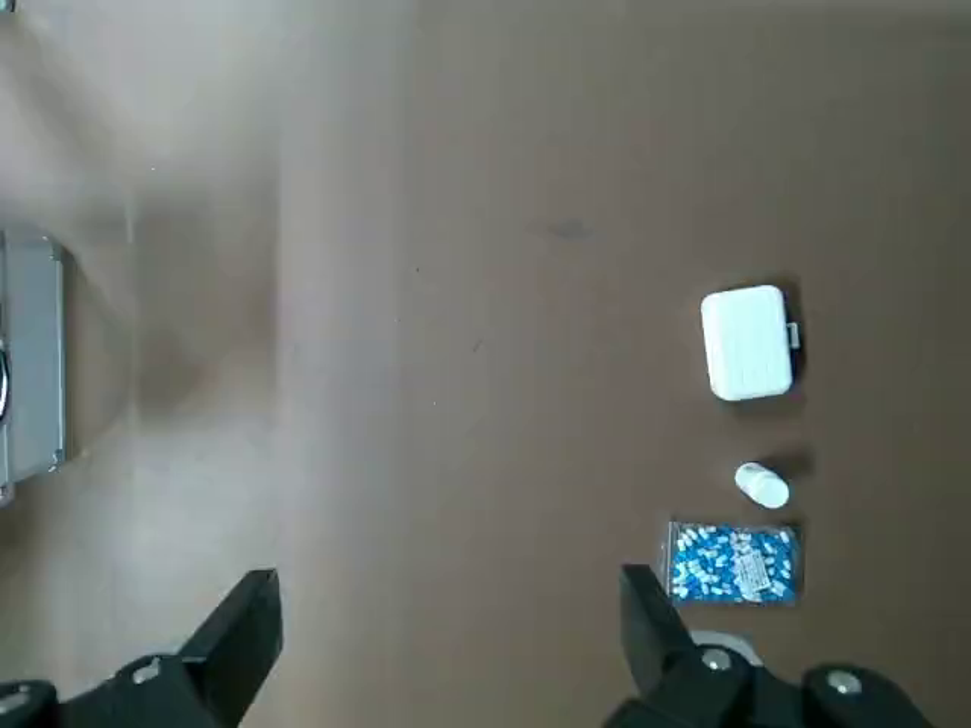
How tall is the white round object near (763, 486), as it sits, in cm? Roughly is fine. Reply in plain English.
Its top is 6 centimeters up.
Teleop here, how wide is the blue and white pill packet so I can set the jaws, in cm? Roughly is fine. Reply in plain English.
8 centimeters or so.
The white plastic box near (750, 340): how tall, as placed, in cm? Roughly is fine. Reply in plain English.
Its top is 3 centimeters up.
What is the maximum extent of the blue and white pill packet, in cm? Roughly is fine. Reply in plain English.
14 centimeters.
